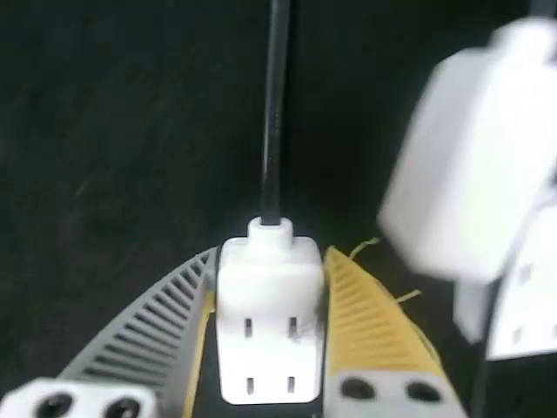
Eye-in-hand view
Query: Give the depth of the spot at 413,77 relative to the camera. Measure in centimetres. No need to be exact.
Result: It's 10 cm away.
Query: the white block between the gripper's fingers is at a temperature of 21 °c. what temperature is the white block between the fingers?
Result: it's at 21 °c.
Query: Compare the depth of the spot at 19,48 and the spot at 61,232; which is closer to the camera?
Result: Pretty sure it's the spot at 19,48.
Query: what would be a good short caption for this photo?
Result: gripper around a white socket block
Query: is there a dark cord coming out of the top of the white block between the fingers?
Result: yes, a dark cord runs up from the top of it.
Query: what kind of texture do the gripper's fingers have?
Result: they have a row of ridges or slats running across them.
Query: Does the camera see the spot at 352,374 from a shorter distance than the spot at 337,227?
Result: yes
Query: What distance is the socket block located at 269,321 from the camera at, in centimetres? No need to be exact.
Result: Looks like 11 cm.
